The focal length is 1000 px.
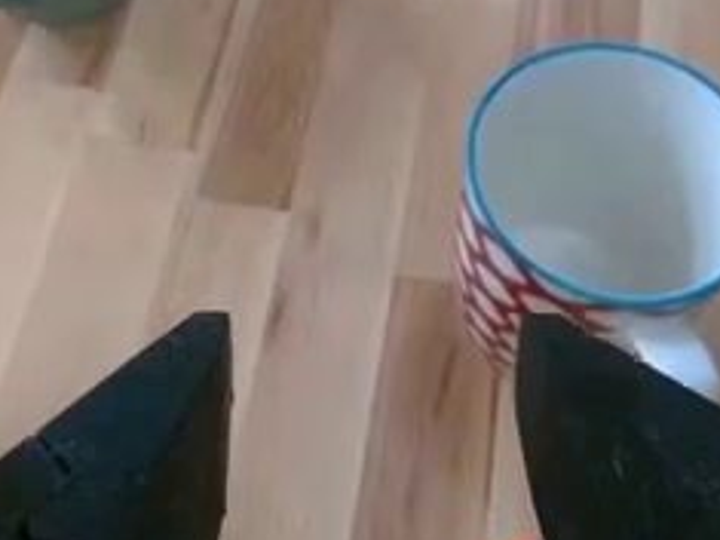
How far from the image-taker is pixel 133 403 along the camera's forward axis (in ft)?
0.27

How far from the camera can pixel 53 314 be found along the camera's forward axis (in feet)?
1.22

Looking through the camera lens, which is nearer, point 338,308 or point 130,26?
point 338,308

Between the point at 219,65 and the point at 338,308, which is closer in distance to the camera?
the point at 338,308

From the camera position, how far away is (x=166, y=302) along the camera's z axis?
374mm

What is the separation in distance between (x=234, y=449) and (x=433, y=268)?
0.330ft

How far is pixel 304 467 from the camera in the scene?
35.0 cm

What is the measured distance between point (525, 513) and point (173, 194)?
17.8 centimetres

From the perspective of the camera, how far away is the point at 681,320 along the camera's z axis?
269 mm

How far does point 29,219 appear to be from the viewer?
0.39 meters

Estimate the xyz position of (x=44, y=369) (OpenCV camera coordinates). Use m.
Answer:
(-0.116, 0.036, 0.361)

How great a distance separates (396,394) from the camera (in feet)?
1.19

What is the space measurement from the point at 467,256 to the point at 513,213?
20mm

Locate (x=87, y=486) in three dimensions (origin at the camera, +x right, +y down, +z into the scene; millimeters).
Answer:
(-19, 15, 68)

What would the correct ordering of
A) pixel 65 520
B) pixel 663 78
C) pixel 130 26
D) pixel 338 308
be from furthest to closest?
pixel 130 26
pixel 338 308
pixel 663 78
pixel 65 520

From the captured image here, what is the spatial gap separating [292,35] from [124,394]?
36.2cm

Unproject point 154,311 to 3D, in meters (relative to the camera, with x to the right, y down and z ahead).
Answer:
(-0.078, 0.015, 0.373)

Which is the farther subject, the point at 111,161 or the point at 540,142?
the point at 111,161

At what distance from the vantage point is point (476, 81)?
0.42 meters

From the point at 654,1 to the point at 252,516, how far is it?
0.916ft

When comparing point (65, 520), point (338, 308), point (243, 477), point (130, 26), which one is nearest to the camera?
point (65, 520)

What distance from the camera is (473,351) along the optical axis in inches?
14.54

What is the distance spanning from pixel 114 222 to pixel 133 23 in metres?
0.10
